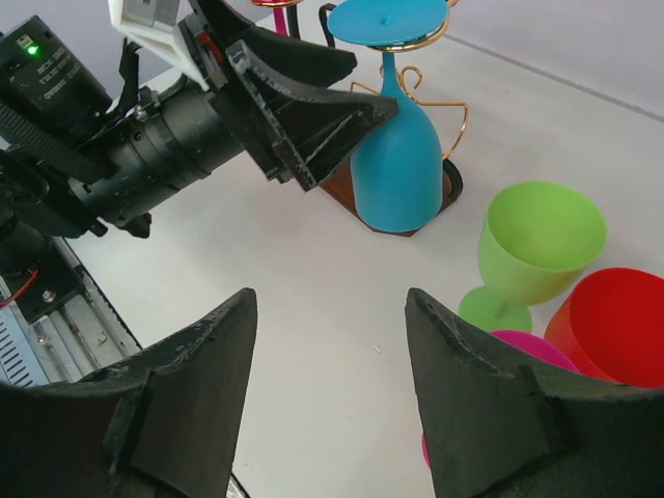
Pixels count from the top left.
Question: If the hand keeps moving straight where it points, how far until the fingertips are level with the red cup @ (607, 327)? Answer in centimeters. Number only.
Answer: 5.0

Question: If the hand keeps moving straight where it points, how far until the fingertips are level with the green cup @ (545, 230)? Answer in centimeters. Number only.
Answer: 14.0

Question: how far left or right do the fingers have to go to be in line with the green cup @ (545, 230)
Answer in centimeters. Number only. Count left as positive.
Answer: -17.8

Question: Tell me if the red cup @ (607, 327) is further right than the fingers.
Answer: yes

